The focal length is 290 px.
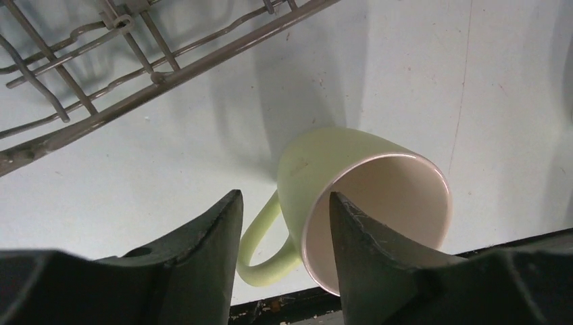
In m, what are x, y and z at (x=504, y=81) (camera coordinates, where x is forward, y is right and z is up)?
(0.255, 0.192, 0.072)

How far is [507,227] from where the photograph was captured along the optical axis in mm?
317

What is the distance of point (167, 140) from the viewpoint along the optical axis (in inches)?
7.95

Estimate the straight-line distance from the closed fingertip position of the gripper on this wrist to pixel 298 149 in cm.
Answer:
5.4

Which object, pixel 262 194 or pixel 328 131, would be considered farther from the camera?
pixel 262 194

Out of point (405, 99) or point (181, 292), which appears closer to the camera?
point (181, 292)

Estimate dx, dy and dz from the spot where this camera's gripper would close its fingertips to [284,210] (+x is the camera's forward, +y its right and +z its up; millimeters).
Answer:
(17, 0, -10)

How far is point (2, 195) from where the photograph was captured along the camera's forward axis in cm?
18.7

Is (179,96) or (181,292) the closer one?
(181,292)

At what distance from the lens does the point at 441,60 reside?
0.768 feet

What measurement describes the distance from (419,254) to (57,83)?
0.212 meters

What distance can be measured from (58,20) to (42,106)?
0.052 metres

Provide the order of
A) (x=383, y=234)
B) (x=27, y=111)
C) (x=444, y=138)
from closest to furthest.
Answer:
1. (x=383, y=234)
2. (x=27, y=111)
3. (x=444, y=138)

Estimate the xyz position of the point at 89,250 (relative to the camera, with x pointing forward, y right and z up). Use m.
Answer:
(0.213, -0.147, -0.065)

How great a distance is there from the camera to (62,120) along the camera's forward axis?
0.183 m

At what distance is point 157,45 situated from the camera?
0.596 feet

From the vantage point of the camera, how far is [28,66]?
0.166 metres

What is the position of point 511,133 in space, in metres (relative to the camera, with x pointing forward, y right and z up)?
(0.276, 0.214, 0.029)

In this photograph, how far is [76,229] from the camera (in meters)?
0.206

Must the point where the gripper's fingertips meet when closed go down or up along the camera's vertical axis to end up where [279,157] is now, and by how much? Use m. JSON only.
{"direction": "up", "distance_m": 0.022}

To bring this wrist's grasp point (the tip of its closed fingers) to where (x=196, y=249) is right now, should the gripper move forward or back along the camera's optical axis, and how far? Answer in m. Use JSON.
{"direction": "back", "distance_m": 0.072}

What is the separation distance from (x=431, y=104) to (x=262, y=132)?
0.478ft

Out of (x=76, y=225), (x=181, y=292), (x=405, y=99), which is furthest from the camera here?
(x=405, y=99)

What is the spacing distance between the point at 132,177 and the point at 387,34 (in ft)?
0.698

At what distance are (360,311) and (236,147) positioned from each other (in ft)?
0.505

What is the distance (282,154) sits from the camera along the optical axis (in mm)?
222

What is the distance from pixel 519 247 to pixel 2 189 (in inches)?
19.31
